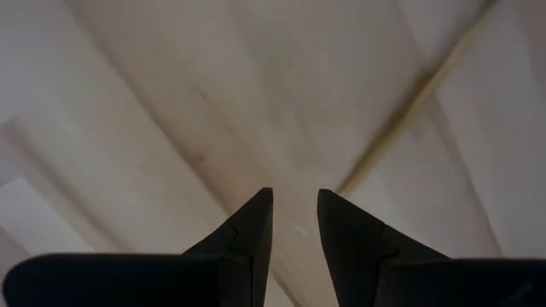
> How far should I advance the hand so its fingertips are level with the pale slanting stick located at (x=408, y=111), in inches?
2.2 inches
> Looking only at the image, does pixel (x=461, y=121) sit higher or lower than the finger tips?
higher
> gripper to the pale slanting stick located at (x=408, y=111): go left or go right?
right
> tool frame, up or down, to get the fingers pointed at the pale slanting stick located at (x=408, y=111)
up
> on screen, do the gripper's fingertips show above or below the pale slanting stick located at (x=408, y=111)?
below
